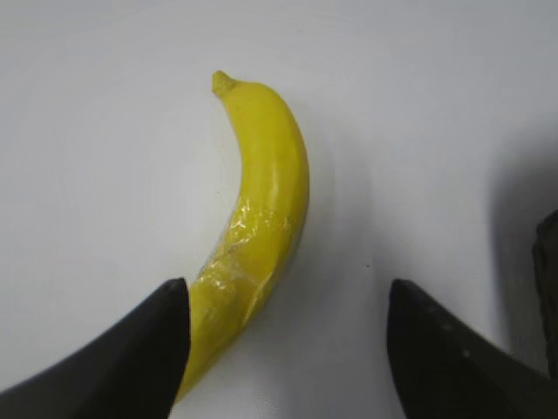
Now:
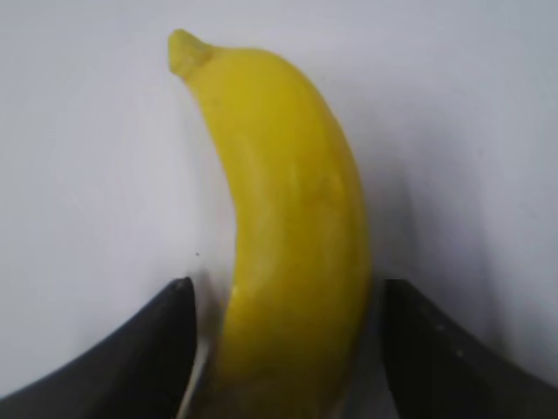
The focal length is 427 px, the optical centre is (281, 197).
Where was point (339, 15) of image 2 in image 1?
[318, 65]
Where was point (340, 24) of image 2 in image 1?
[318, 71]
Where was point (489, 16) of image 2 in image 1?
[397, 73]
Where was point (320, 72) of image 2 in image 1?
[306, 95]
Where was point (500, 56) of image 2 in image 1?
[401, 94]
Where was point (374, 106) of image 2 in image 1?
[334, 116]
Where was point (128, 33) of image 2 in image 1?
[199, 65]
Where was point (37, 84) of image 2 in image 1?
[143, 89]
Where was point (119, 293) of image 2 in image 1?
[182, 212]
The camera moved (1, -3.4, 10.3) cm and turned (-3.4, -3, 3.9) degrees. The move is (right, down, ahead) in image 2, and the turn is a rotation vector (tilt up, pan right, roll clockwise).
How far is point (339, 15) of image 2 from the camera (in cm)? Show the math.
Match in image 1: (318, 65)
Lens distortion: small
Without the rotation = (318, 65) rotated by (3.4, 3, -3.9) degrees = (331, 33)
Parallax in y = 33 - 15 = 18 px
Pixels from centre = 33 - 197 = -164 px
Depth = (focal length * move down - pixels from centre * move ahead) / parallax = (427 * (-3.4) - (-164) * 10.3) / 18 = (-1451.8 - (-1689.2)) / 18 = 237.4 / 18 = 13.2 cm
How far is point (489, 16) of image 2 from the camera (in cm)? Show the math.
Match in image 1: (397, 73)
Lens distortion: small
Without the rotation = (397, 73) rotated by (3.4, 3, -3.9) degrees = (414, 34)
Parallax in x = 414 - 489 = -75 px
Pixels from centre = 414 - 281 = 133 px
Depth = (focal length * move right - pixels from centre * move ahead) / parallax = (427 * 1 - 133 * 10.3) / (-75) = (427 - 1369.9) / (-75) = -942.9 / (-75) = 12.6 cm
